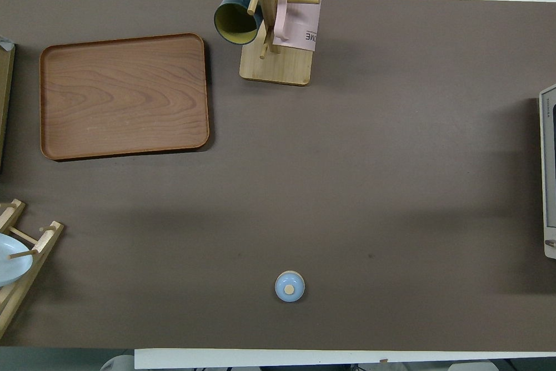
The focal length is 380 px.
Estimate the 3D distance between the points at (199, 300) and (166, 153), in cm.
33.0
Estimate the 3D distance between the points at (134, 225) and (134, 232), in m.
0.016
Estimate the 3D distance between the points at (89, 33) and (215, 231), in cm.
54.1
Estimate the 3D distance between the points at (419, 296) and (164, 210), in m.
0.592
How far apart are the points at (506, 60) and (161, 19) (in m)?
0.806
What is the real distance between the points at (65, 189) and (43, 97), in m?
0.216
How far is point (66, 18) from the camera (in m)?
0.882
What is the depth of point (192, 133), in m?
0.849
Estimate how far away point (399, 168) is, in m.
0.848
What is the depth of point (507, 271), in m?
0.840
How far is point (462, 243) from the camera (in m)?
0.842
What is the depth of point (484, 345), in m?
0.818
